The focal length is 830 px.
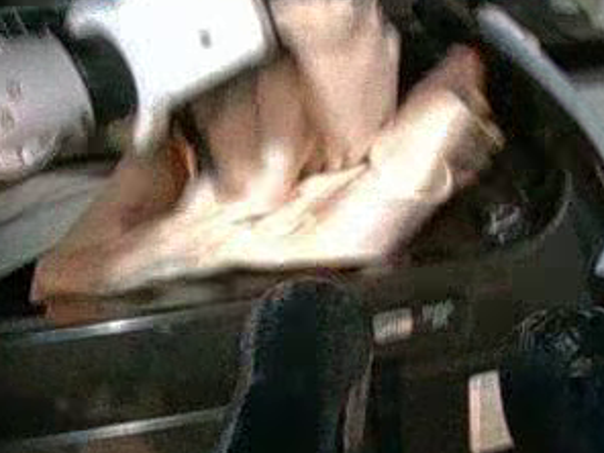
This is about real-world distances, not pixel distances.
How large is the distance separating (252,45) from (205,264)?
11.1 cm

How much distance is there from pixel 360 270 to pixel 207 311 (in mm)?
71

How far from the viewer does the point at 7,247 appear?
1.342ft

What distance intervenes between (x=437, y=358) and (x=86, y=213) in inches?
7.20

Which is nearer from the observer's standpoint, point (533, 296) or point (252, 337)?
point (252, 337)

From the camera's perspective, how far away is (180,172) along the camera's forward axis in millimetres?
409

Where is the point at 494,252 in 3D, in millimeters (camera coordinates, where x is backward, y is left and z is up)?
(-339, -80, -11)

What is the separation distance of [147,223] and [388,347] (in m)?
0.140

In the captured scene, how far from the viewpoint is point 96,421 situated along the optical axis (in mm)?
361

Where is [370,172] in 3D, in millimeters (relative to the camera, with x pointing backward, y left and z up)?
(-385, -32, 25)

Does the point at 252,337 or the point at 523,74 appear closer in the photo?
the point at 252,337

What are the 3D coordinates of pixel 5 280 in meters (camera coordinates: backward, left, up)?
(-0.410, 0.142, -0.027)

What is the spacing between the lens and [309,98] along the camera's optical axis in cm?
38.3

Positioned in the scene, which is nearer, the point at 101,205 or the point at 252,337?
the point at 252,337

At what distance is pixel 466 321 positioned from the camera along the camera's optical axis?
1.112ft

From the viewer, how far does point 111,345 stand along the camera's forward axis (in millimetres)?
348

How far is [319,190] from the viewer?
0.393m

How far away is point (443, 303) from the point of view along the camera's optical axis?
0.337 meters

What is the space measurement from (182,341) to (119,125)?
3.77 inches

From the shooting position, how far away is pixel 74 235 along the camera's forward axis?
15.94 inches

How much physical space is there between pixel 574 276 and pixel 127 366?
19.1cm
